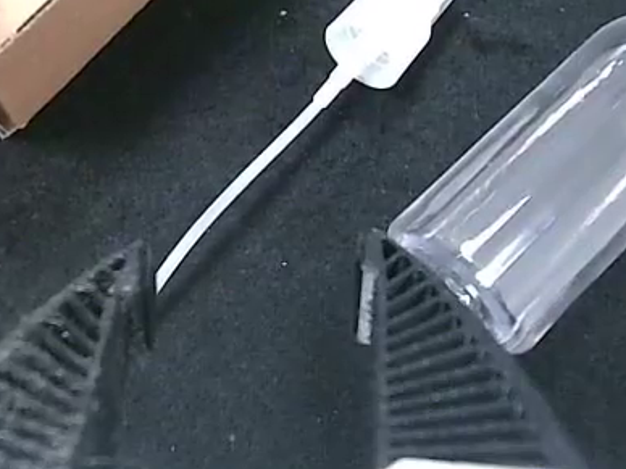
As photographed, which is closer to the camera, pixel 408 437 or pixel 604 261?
pixel 408 437

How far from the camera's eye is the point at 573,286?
0.18 metres

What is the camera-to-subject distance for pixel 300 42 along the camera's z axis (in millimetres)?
201

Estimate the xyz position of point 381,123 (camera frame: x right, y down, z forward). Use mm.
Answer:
(19, -31, 202)

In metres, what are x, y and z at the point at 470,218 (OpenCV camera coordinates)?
(0.036, -0.004, 0.174)

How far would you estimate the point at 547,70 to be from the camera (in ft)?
0.69

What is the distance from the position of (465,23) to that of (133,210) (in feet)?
0.35

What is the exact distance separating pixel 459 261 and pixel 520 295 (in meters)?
0.02

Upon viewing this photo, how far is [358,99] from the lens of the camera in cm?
20.2

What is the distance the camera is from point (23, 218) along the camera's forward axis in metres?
0.18

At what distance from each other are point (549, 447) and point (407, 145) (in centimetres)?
12.0

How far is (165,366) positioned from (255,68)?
83 millimetres

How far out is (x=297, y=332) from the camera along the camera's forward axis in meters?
0.19

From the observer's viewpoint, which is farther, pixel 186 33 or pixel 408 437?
pixel 186 33

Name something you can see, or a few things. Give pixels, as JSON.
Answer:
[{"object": "clear plastic bottle", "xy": [575, 182]}]

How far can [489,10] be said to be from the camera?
0.694 feet

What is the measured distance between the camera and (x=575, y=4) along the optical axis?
0.22m

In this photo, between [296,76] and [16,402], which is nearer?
[16,402]
